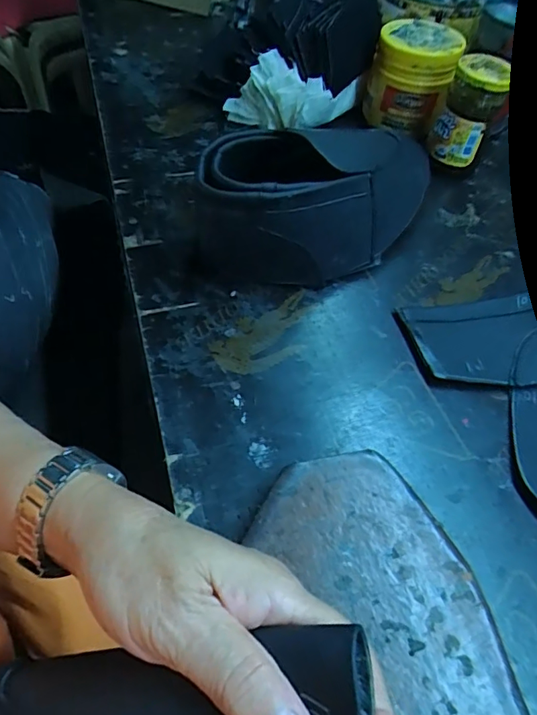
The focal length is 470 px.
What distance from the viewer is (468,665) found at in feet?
0.850

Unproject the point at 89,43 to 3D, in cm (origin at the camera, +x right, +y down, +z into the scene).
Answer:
(-24.3, -42.7, 64.4)

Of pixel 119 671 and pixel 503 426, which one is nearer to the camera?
pixel 119 671

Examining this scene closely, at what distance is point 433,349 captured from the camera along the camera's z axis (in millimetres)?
390

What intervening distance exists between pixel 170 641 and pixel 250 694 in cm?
3.1

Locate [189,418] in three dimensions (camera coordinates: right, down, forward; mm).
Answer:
(-58, 45, 349)

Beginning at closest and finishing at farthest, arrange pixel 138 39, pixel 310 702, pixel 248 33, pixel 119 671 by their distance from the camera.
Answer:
pixel 310 702 → pixel 119 671 → pixel 248 33 → pixel 138 39

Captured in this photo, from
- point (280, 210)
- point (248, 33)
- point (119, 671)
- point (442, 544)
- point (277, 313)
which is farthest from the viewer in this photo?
point (248, 33)

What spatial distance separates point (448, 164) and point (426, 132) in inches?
2.12

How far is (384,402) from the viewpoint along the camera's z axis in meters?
0.368

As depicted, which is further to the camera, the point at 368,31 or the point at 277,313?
the point at 368,31

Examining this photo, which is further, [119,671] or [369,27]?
[369,27]

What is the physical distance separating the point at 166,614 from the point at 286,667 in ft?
0.147

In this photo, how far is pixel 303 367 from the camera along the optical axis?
381 millimetres

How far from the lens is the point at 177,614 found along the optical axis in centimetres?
16.3

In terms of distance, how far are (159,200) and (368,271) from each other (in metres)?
0.222

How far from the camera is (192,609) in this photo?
16.4 cm

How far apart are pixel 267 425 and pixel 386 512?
10.2 centimetres

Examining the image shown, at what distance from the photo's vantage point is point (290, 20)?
48.1 cm

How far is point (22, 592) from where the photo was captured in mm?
290

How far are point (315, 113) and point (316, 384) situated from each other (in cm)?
31.8

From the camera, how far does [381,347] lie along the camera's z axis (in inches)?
15.64

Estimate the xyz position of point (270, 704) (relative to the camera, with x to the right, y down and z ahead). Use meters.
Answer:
(0.001, 0.110, 0.150)
